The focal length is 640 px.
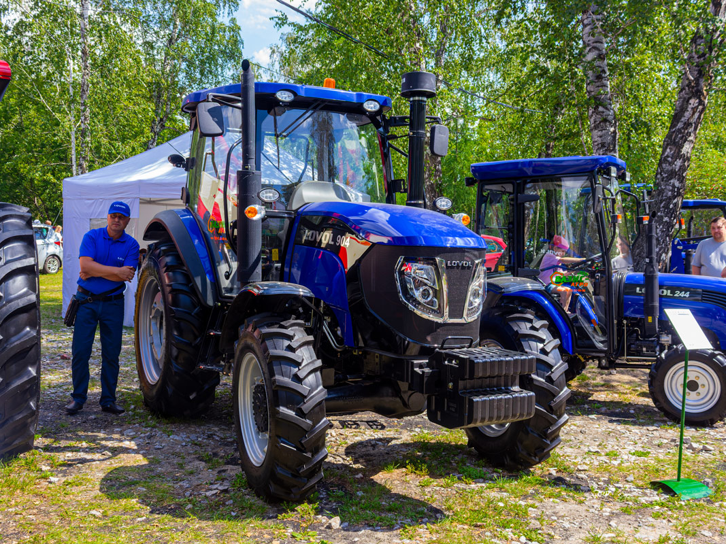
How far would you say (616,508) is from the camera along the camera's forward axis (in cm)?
379

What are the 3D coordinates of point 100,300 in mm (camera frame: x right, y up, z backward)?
(-2248, -248, -5500)

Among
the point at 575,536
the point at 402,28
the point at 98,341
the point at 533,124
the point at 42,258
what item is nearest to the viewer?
the point at 575,536

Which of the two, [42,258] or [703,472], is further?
[42,258]

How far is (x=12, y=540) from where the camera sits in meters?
3.12

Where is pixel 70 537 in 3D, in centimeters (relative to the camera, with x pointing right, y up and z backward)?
(-144, -131, -316)

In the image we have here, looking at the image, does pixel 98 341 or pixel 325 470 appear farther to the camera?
pixel 98 341

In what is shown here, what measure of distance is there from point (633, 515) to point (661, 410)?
8.00 feet

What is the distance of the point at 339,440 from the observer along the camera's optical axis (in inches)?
195

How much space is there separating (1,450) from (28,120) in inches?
1126

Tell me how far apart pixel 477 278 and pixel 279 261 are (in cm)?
145

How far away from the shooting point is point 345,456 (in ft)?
15.1

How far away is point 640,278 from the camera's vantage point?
21.2ft

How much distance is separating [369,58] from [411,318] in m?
15.8

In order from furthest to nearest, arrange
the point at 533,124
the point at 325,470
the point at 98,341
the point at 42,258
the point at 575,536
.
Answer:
the point at 42,258 > the point at 533,124 > the point at 98,341 > the point at 325,470 > the point at 575,536

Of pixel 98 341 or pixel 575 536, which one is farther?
pixel 98 341

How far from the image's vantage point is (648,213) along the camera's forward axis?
7.11 meters

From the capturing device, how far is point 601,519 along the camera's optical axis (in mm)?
3615

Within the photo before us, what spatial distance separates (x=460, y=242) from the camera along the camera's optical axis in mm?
3711

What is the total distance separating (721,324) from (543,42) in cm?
623

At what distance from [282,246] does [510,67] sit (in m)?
17.4

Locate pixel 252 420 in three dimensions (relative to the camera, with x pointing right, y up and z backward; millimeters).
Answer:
(-687, -922, -3974)

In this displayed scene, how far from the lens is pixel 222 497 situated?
12.3ft
